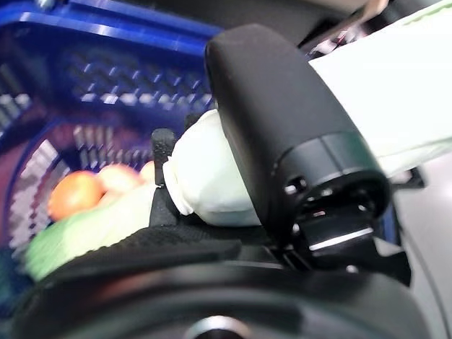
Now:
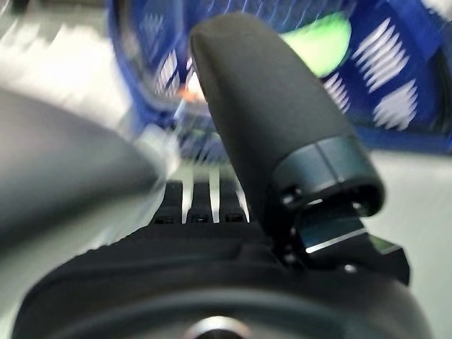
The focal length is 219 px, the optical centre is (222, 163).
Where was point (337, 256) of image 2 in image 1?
on the gripper
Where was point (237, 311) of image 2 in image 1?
on the gripper
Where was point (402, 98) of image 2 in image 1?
hidden
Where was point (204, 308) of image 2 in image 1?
on the gripper
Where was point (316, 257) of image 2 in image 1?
on the gripper
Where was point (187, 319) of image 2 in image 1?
on the gripper
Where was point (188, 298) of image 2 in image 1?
on the gripper
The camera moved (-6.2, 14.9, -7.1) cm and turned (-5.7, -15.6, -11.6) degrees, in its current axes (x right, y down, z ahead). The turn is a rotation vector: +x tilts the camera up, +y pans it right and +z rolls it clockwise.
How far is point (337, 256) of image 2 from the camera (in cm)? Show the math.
Same point in image 1: it moves with the camera, so can't triangulate
Depth by eye ≈ 5.2 cm
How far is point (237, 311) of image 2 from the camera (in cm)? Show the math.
Same point in image 1: it moves with the camera, so can't triangulate
Depth by eye ≈ 4.2 cm
